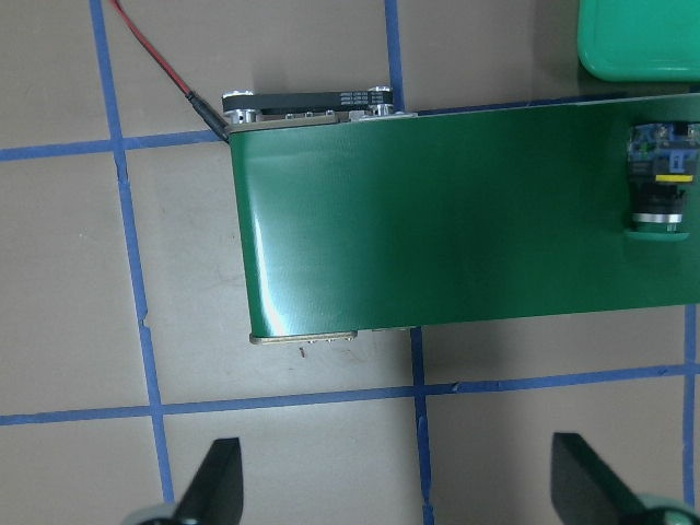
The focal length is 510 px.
In this image, the depth of the spot at pixel (578,440) is roughly 14 cm.
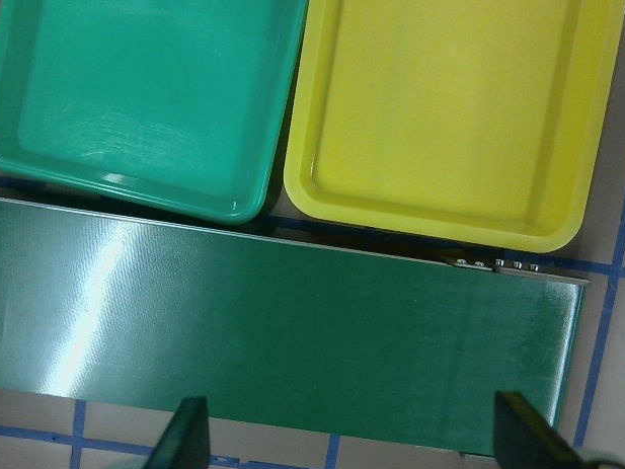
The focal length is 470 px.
In this image, the depth of the spot at pixel (237,389) is roughly 38 cm.
